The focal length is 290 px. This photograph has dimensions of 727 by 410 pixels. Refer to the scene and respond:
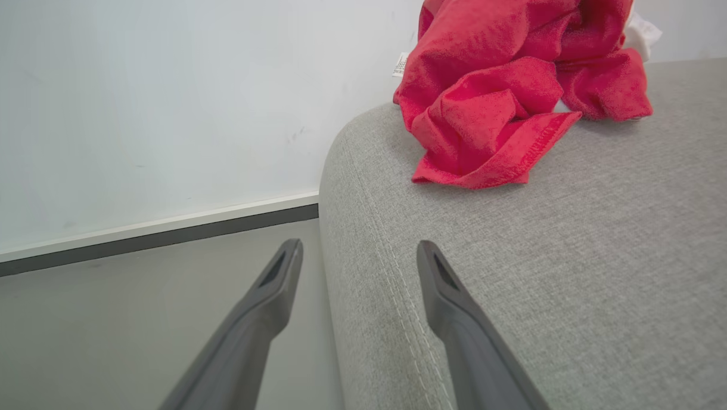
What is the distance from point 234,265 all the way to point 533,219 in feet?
1.913

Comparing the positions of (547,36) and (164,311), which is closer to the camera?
(547,36)

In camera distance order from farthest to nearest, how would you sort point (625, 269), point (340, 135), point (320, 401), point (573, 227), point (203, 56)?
point (203, 56) > point (320, 401) > point (340, 135) > point (573, 227) > point (625, 269)

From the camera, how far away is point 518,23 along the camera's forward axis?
15.2 centimetres

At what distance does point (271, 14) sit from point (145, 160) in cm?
33.8

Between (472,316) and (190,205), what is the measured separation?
656mm

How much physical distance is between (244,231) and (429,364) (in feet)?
2.064

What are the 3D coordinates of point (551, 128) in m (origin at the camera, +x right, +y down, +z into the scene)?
(0.100, -0.041, 0.157)

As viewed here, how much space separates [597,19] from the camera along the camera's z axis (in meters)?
0.160

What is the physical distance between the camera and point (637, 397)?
8.5 centimetres

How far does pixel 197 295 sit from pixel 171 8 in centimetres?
46.9

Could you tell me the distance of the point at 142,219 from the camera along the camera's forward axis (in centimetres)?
59.4

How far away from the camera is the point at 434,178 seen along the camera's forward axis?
17.4 centimetres

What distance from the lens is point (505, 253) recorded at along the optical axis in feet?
0.452

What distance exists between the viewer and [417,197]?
18.6 centimetres

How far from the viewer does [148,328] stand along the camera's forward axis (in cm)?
48.7

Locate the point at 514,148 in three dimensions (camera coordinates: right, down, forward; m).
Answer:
(0.077, -0.029, 0.151)

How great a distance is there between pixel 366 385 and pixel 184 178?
564 millimetres

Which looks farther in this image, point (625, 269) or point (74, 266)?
point (74, 266)

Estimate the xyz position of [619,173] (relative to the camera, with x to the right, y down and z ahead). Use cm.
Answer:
(14.0, -1.7, 15.6)

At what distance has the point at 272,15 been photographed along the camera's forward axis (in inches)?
17.56

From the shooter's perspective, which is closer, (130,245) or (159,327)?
(159,327)

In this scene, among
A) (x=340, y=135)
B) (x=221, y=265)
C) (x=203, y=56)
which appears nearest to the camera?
(x=340, y=135)
